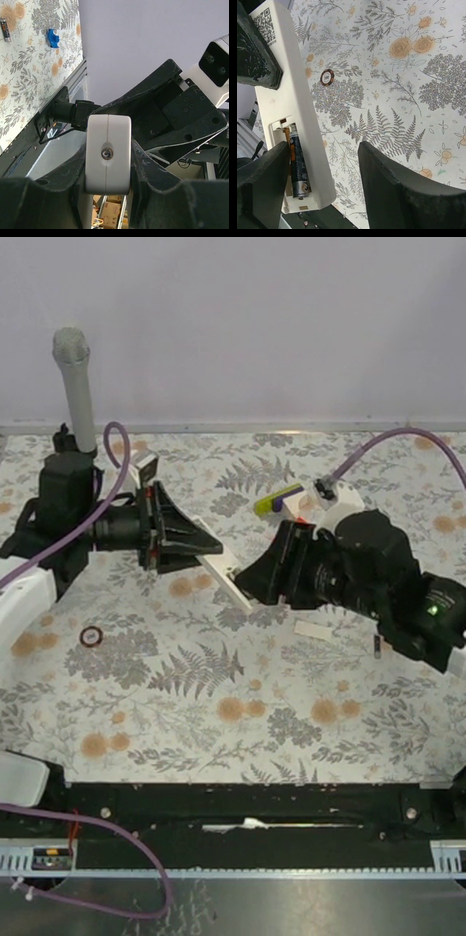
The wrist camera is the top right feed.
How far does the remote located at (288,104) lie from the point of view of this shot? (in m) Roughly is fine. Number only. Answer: 0.14
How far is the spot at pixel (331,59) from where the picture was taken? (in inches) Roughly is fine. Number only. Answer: 20
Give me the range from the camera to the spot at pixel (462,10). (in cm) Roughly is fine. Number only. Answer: 36
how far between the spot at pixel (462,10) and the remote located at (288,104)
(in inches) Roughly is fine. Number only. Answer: 13
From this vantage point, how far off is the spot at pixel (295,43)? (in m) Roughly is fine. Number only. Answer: 0.15
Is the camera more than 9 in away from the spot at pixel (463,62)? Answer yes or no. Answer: yes
